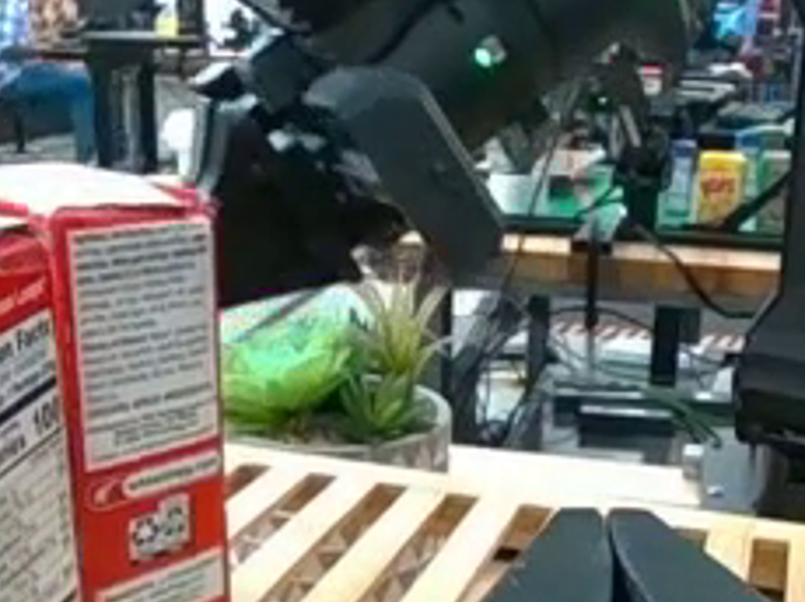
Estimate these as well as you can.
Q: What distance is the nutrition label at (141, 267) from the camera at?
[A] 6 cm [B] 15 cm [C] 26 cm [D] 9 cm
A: [C] 26 cm
